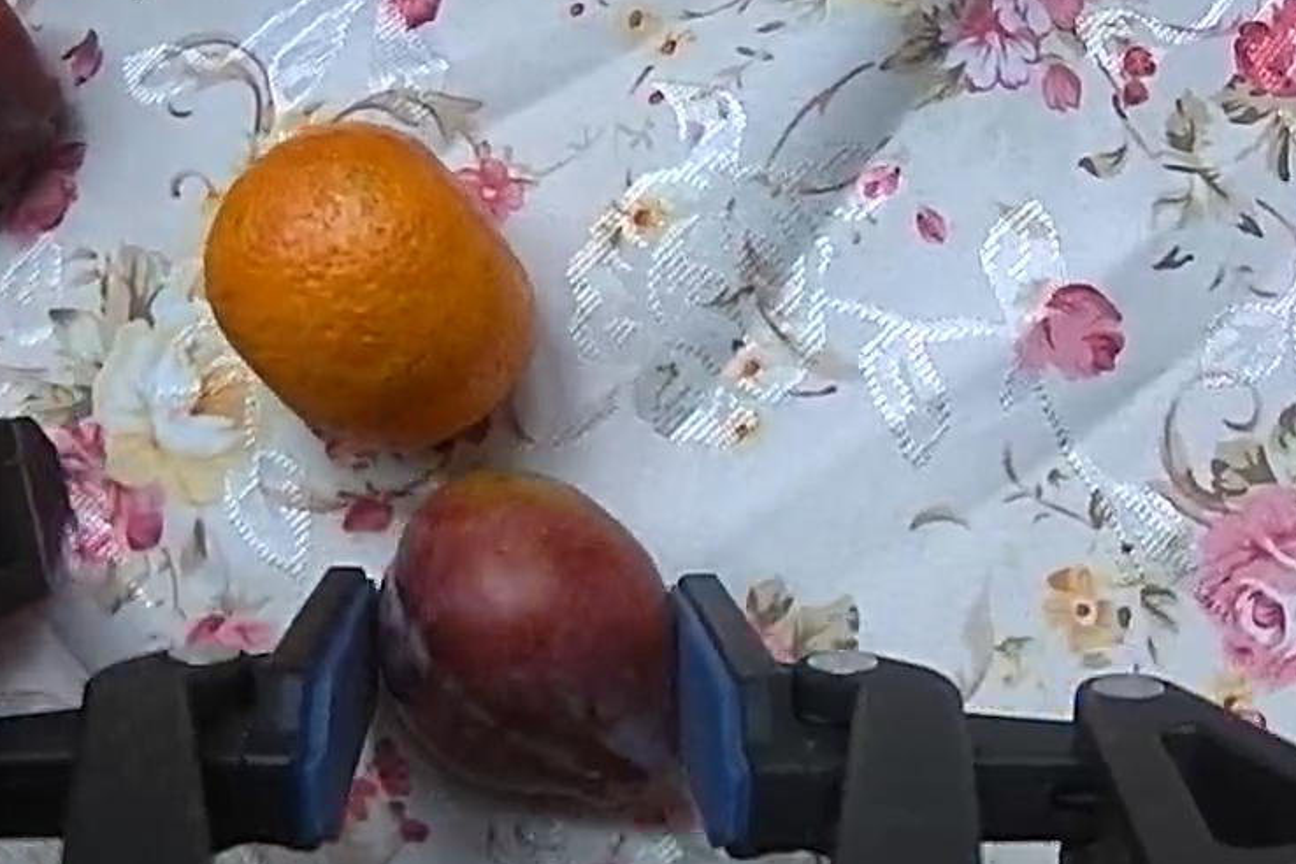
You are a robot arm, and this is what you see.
Is the orange at (362, 285) less broad than 0.02 metres?
(1) No
(2) Yes
-> (1)
Horizontal centring check: should the orange at (362, 285) move left or right, with the camera held still?
(1) right
(2) left
-> (1)
